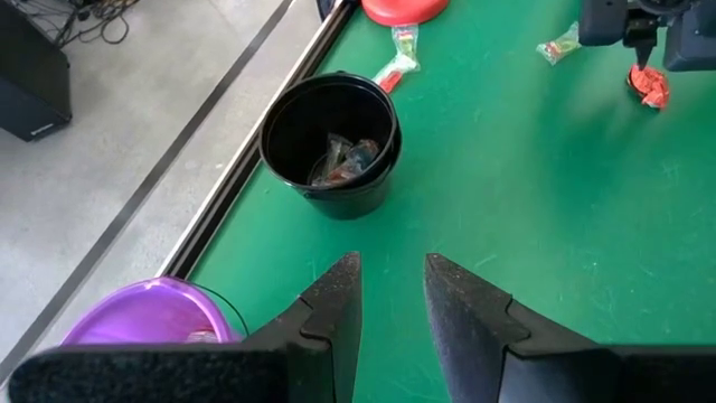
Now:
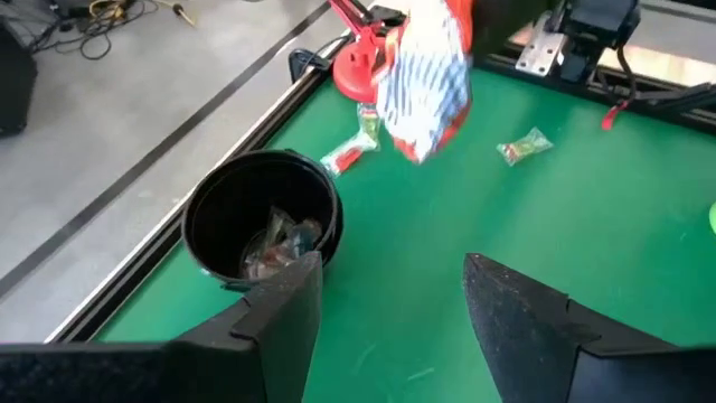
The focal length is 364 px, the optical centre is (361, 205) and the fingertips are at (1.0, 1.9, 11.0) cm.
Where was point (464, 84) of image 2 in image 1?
out of view
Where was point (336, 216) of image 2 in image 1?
[394, 129]
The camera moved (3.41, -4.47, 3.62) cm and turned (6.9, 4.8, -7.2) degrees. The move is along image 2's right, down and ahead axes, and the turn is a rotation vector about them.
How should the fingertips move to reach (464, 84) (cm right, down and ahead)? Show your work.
Same point in image 1: out of view, so can't triangulate
Depth ≈ 9.2 cm
Right of the camera = (x − centre x) × depth / focal length = (464 − 361) × 9.2 / 364 = 2.6 cm
Down from the camera = (y − centre y) × depth / focal length = (84 − 205) × 9.2 / 364 = -3.1 cm
Offset = (right, down, depth) − fingertips = (2.6, -3.1, 9.2) − (1.0, 1.9, 11.0) = (1.6, -5.0, -1.8) cm
Between the fingers? no
